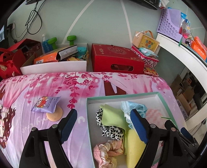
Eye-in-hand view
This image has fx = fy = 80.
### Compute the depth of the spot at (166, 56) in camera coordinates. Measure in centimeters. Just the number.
72

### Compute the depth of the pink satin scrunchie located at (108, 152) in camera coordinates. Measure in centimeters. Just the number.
13

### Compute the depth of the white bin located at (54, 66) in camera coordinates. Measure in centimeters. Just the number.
31

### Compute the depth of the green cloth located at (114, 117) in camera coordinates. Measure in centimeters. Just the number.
17

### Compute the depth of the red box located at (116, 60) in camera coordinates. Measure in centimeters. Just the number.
42

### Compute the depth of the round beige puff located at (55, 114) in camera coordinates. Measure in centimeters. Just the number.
18

